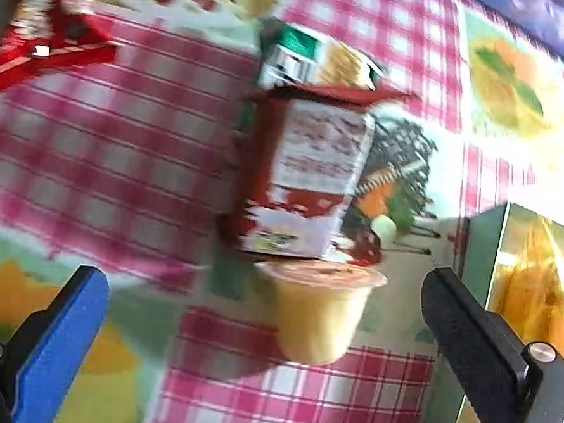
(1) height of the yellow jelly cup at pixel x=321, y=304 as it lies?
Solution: It's 39 millimetres tall.
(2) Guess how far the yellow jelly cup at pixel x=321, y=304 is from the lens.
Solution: Approximately 126 millimetres.
